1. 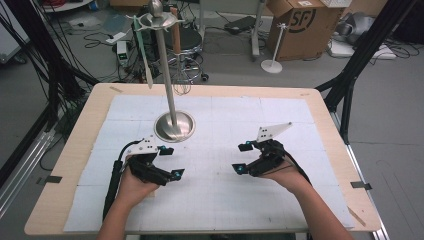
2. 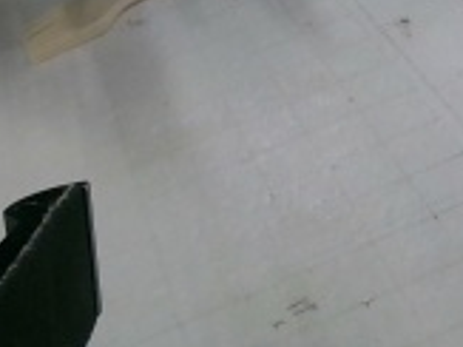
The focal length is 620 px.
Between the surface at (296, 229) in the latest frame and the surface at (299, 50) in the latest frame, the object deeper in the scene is the surface at (299, 50) in the latest frame.
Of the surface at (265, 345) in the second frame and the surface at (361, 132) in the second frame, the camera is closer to the surface at (265, 345) in the second frame.
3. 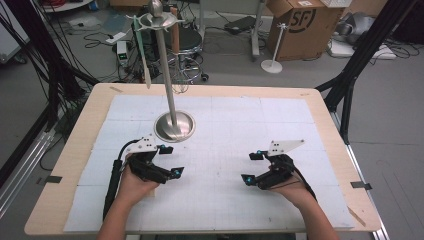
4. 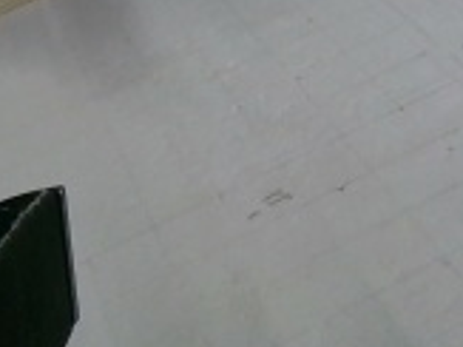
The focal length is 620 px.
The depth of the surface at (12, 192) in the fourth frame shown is 233 millimeters.
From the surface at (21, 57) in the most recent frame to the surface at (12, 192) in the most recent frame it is 86 millimeters.
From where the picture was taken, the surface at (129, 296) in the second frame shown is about 221 millimeters away.
